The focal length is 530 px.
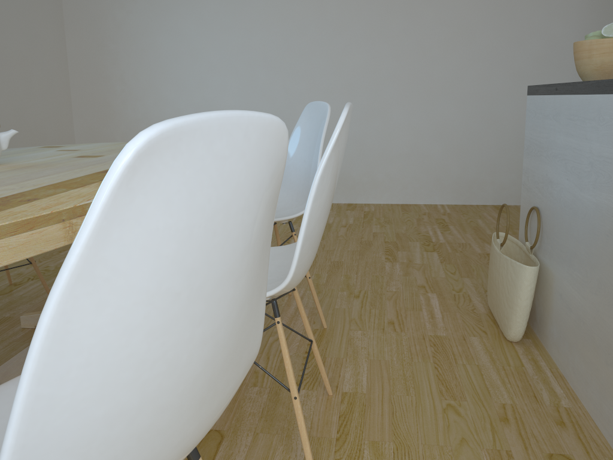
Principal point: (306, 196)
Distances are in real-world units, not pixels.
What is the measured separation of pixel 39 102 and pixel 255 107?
1.77 meters

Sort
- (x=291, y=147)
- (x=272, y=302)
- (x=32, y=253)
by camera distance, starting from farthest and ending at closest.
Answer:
(x=291, y=147) → (x=272, y=302) → (x=32, y=253)

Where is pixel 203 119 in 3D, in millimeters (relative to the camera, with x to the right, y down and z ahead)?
(-92, -69, 471)

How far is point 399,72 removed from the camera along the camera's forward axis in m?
4.40

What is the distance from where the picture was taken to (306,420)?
1527mm

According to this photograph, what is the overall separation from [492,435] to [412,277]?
1295 millimetres

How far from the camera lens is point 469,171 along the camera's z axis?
176 inches

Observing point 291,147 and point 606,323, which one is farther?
point 291,147

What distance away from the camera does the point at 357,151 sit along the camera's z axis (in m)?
4.57

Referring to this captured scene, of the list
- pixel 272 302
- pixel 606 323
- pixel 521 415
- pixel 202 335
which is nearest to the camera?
pixel 202 335

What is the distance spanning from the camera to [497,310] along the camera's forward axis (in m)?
2.08

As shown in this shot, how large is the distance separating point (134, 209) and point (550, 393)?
5.32 ft

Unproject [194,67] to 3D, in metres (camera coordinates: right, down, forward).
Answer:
(-0.97, -1.12, 4.63)

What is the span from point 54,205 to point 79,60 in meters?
4.29

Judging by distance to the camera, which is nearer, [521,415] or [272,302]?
[272,302]

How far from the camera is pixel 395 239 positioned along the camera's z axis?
346 centimetres

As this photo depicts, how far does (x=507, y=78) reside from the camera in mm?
4302

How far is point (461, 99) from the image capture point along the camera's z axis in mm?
4380

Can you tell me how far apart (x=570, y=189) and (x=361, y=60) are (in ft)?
9.74

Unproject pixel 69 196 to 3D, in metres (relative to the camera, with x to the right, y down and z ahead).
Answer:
(-0.47, 0.00, 1.06)

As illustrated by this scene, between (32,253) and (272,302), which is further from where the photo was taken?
(272,302)

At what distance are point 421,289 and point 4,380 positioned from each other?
1.75m

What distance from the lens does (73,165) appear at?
62.4 inches
